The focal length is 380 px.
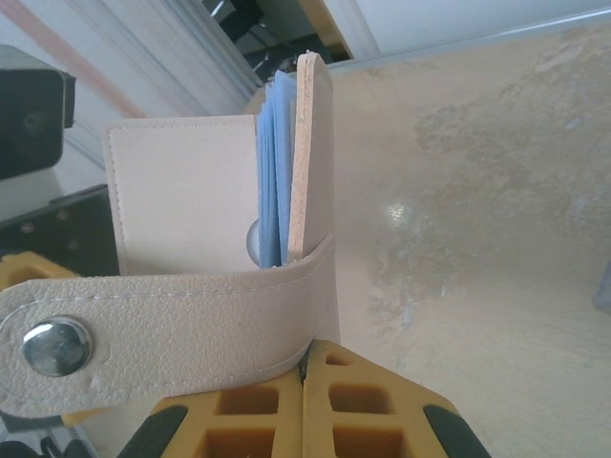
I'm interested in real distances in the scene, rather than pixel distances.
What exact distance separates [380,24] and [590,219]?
53.6 cm

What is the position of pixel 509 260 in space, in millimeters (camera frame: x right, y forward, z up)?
(186, 337, -30)

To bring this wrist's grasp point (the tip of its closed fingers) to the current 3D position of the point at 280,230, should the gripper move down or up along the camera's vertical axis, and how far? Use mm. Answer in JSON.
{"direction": "up", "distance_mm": 33}

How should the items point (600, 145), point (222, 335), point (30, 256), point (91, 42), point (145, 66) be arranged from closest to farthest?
point (222, 335)
point (30, 256)
point (600, 145)
point (91, 42)
point (145, 66)

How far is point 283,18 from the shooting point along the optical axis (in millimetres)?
2494

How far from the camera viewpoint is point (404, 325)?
0.36 metres

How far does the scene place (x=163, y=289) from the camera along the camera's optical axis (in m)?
0.06

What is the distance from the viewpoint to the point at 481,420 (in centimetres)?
28.2

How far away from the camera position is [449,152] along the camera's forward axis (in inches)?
17.49

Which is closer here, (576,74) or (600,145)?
(600,145)

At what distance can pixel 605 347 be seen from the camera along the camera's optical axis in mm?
266

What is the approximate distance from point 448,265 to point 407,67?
36.3cm

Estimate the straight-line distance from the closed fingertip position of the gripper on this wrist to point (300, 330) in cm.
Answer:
2.1

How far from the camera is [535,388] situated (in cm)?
27.5

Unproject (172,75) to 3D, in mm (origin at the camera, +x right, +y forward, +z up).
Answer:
(-267, 764, 308)

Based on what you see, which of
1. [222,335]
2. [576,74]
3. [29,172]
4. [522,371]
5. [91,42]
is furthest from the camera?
[91,42]

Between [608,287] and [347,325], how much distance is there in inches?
8.78

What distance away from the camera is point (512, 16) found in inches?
22.25

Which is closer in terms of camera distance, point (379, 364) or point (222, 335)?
point (222, 335)

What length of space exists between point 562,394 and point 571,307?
6.6 centimetres

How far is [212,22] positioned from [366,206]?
0.59 metres

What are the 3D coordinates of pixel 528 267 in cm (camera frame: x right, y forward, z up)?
(19.6, 32.4, -3.6)

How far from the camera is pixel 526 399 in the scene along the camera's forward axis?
274mm

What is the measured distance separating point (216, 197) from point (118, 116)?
0.67m

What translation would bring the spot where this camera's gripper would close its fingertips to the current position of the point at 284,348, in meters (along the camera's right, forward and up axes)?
(-0.004, -0.021, 0.010)

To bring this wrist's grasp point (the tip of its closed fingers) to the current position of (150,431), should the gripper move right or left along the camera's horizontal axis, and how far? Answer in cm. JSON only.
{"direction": "left", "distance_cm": 2.4}

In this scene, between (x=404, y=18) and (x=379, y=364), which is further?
(x=404, y=18)
